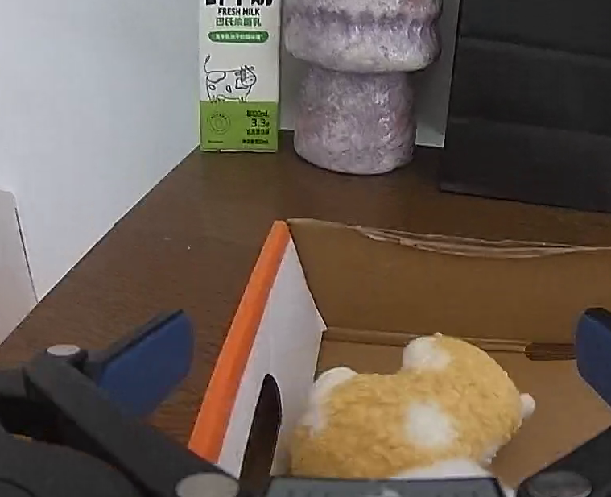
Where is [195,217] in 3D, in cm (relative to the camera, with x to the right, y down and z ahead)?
(-8.3, -2.2, 44.9)

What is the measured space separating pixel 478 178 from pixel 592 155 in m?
0.097

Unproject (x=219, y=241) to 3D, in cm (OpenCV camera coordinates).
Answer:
(-6.0, -0.4, 42.0)

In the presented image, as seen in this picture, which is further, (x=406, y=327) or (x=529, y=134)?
(x=529, y=134)

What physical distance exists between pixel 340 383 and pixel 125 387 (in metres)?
0.119

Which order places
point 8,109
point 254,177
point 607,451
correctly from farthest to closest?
point 8,109 → point 254,177 → point 607,451

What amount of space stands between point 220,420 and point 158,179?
55.7 cm

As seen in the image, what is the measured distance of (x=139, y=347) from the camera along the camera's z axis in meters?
0.121

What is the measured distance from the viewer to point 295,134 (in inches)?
21.28

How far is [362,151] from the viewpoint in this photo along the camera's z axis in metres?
0.504

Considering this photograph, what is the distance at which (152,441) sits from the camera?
7.5 cm

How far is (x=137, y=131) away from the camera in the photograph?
683mm

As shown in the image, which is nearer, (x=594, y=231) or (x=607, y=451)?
(x=607, y=451)

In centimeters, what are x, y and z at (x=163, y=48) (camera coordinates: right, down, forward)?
(-16.0, -21.2, 62.1)

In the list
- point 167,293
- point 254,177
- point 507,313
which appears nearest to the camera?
point 507,313

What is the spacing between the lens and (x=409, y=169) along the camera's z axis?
1.735 ft

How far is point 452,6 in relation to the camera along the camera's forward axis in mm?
470

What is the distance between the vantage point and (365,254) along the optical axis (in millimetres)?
297

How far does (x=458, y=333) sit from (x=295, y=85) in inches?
12.06

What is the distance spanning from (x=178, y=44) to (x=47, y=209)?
327 mm

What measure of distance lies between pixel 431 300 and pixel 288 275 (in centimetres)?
7.8

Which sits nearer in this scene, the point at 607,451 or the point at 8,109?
the point at 607,451

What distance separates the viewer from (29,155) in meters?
0.749
